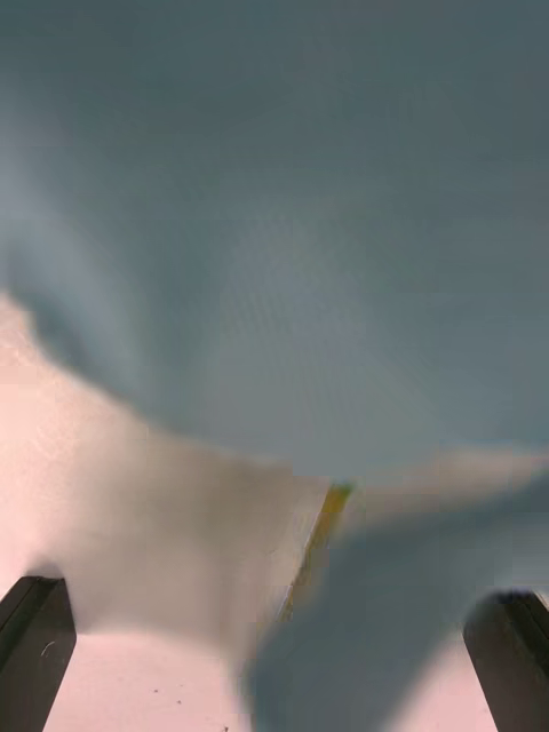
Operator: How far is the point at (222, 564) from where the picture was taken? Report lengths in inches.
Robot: Roughly 3.8 inches.
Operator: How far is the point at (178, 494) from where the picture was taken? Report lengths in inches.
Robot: Roughly 3.5 inches.
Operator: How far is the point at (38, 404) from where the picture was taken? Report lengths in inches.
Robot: Roughly 3.2 inches.
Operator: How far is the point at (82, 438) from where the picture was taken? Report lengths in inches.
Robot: Roughly 3.3 inches.
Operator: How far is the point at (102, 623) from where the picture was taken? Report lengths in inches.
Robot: Roughly 4.0 inches.
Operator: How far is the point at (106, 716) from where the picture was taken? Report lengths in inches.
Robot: Roughly 4.5 inches.
